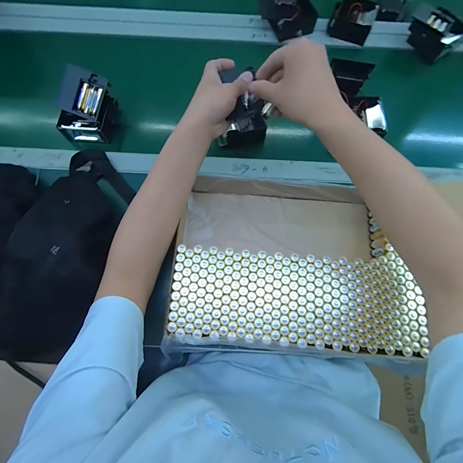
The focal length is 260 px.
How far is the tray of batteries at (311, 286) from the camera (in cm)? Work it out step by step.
Endpoints: (164, 318), (427, 318)
Actual size ≈ 41.8 cm
Size in the image = 427 - 164 = 263 px
Distance = focal length · actual size / size in the image = 260 · 41.8 / 263 = 41.3 cm
